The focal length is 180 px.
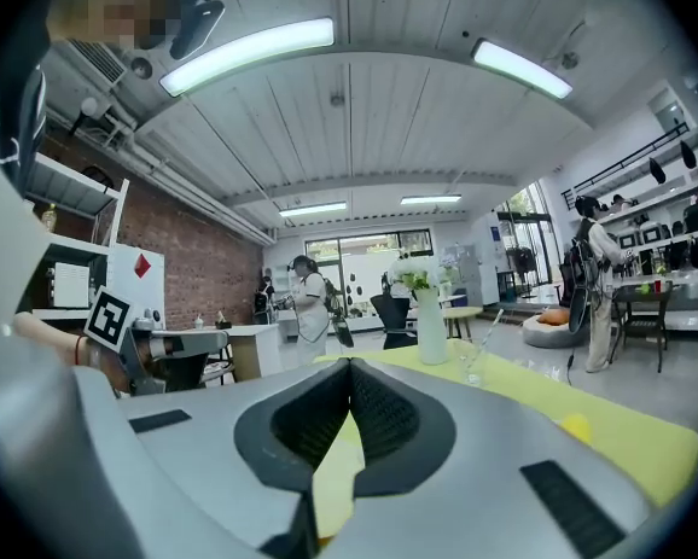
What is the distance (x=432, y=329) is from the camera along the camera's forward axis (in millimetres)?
516

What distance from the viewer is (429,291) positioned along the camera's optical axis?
53.0 cm

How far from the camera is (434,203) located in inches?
159.57

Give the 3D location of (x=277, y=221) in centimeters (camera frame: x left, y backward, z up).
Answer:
(181.2, -427.1, 144.8)

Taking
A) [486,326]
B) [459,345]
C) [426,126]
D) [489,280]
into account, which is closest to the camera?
[459,345]

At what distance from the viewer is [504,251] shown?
4.417m

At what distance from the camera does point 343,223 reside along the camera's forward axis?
4681 millimetres

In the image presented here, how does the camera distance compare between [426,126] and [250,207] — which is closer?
[426,126]

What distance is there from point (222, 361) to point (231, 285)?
2094mm

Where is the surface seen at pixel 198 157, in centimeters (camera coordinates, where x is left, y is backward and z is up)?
(204.6, -174.2, 162.5)

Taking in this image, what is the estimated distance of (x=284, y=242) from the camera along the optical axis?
15.286ft

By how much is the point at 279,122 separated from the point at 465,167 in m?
2.932

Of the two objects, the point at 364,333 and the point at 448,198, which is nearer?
the point at 448,198

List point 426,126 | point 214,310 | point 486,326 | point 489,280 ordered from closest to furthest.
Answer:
point 426,126, point 214,310, point 486,326, point 489,280

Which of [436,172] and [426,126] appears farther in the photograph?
[436,172]

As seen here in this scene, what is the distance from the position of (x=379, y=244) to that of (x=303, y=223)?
6.928ft

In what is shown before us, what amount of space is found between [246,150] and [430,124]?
2.388 meters

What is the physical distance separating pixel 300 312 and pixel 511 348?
9.660 feet

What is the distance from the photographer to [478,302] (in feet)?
13.376

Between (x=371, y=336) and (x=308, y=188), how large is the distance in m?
3.496

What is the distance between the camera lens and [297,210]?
303.7 centimetres

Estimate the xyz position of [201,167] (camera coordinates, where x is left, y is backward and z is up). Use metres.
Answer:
(2.158, -1.935, 1.604)

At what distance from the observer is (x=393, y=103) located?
1.443m
